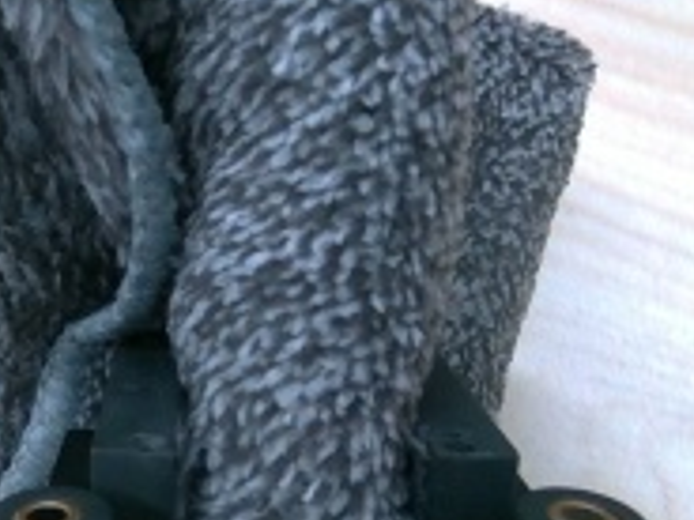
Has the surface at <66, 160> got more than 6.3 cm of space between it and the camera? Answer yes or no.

Yes

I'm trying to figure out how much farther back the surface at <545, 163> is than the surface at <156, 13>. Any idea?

4.9 cm

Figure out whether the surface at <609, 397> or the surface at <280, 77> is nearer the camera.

The surface at <280, 77>

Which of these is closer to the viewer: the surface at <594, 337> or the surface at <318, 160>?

The surface at <318, 160>

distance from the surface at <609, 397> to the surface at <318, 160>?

11.7 cm

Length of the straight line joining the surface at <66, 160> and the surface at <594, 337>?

12.7 cm

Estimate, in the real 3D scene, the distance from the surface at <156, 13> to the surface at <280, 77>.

1.7 cm

